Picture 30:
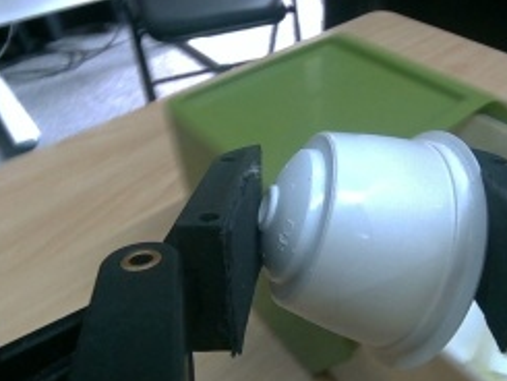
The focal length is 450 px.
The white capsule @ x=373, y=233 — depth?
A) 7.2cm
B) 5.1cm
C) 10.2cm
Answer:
A
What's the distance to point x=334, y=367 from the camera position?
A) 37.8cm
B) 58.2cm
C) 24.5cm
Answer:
C
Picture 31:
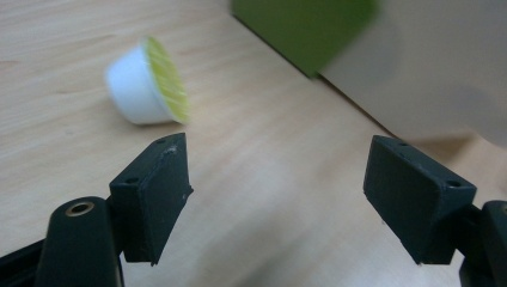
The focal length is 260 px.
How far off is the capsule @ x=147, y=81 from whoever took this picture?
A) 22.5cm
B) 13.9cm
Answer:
B
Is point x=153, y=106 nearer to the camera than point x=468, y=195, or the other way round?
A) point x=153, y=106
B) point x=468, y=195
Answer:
B
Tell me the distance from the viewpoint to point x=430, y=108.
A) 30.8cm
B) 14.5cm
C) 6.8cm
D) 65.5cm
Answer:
B
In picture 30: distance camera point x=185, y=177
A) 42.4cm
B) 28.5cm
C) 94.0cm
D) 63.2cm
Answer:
B
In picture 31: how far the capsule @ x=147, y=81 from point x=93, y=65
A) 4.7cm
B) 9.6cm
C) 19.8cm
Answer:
B
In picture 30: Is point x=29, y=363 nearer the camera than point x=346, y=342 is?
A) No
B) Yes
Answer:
B
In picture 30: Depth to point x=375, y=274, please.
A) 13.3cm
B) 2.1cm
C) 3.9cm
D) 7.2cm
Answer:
D
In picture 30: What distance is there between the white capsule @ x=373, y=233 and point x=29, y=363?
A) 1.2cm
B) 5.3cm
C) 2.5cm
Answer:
B
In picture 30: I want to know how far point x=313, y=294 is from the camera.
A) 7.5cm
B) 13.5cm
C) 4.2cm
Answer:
A
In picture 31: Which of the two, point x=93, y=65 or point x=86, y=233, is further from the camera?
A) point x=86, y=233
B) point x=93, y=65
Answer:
B
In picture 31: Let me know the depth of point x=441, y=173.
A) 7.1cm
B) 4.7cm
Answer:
A
